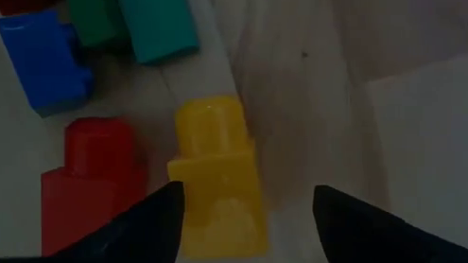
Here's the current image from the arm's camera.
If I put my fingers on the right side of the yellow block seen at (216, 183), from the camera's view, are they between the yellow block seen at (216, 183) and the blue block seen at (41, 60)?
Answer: no
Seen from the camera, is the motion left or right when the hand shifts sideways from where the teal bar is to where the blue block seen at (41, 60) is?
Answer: left
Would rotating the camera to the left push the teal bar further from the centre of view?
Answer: no
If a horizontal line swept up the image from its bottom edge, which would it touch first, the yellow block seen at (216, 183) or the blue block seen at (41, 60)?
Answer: the yellow block
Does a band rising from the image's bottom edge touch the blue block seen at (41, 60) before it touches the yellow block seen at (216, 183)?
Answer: no
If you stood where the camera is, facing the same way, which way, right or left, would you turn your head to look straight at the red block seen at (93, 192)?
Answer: left
